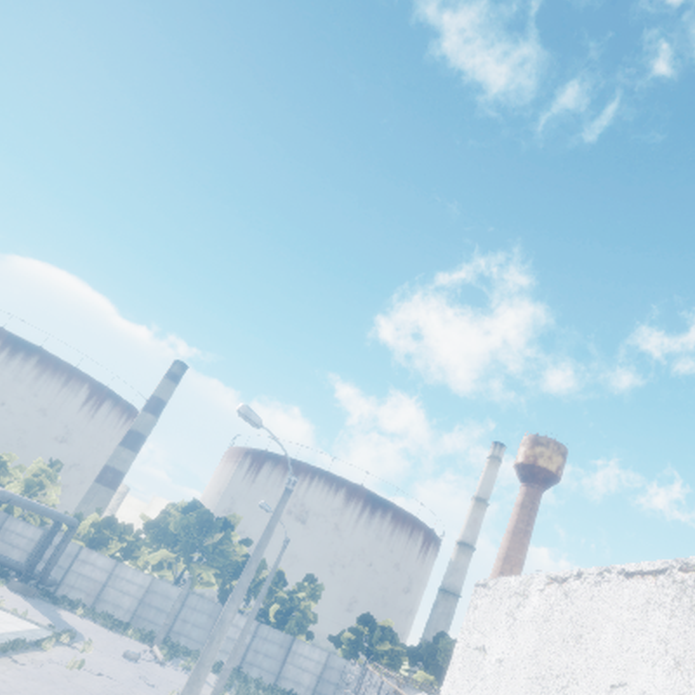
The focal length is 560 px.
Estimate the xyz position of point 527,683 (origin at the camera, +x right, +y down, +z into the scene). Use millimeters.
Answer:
(3008, 5621, 8484)

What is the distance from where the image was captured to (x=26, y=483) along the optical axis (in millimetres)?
45517

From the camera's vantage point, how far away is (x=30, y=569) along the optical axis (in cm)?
3709

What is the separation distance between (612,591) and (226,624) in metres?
10.5

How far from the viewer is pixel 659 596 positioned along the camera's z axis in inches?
250

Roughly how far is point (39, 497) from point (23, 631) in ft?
70.8

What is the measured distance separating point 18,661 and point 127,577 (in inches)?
844

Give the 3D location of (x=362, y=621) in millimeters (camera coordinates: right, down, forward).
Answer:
(1381, 23261, 44717)

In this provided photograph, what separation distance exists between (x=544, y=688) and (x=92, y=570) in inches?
1651

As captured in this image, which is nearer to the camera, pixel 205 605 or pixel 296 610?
pixel 205 605

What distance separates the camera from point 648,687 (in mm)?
5782

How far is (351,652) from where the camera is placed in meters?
43.3

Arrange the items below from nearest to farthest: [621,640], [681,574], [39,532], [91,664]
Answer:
[681,574] → [621,640] → [91,664] → [39,532]

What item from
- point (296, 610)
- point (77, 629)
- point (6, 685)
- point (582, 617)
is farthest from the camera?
point (296, 610)

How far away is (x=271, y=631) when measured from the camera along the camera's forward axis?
40952 millimetres

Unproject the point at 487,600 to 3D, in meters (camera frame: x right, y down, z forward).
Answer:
(3.24, 5.84, 11.97)

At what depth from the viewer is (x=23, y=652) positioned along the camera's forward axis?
907 inches

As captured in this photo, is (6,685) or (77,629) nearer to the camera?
(6,685)

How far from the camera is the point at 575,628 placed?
7.86 metres

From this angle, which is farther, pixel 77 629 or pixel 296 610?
pixel 296 610

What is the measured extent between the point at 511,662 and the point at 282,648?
1434 inches

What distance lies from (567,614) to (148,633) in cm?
3873

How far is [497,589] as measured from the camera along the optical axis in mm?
11647
